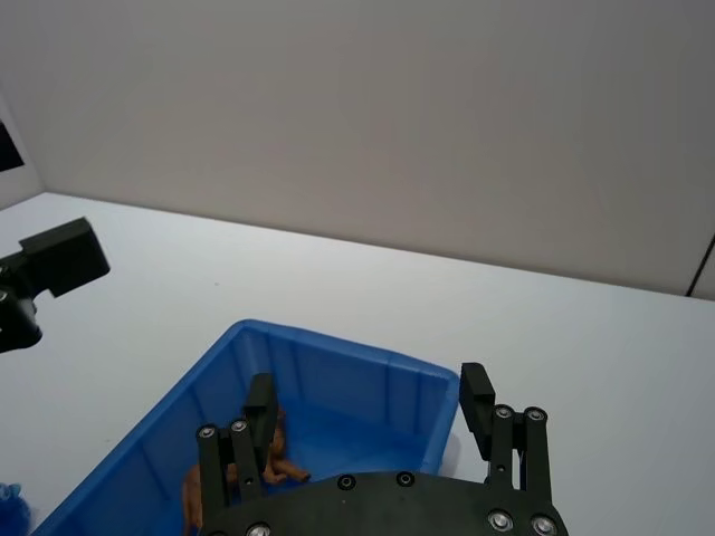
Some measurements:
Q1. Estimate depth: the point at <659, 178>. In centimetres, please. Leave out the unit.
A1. 42.0

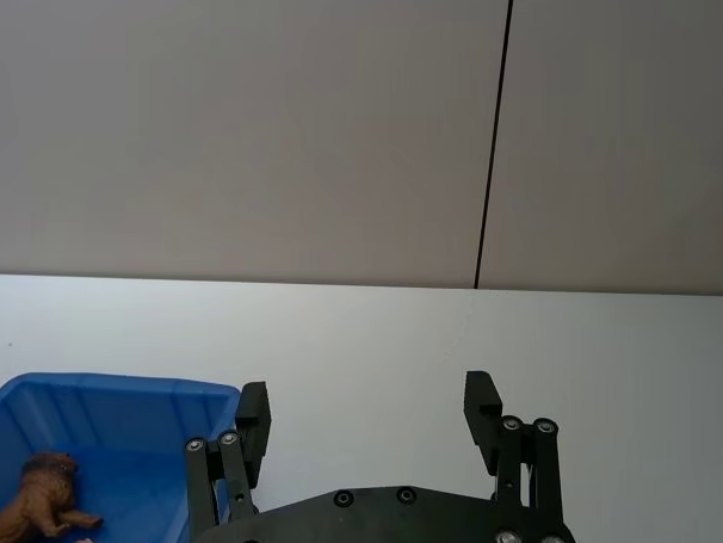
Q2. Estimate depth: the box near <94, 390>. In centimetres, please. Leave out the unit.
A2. 33.9

